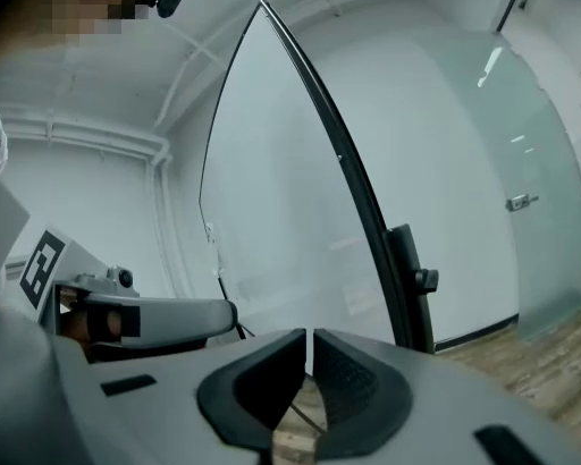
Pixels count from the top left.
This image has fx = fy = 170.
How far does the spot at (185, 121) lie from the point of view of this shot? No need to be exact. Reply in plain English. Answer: 206 cm from the camera.
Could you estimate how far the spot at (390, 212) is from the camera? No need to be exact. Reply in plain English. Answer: About 100 cm.
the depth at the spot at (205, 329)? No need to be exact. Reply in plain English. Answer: 10 cm from the camera.
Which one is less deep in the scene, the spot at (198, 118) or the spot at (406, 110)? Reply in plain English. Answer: Should be the spot at (406, 110).
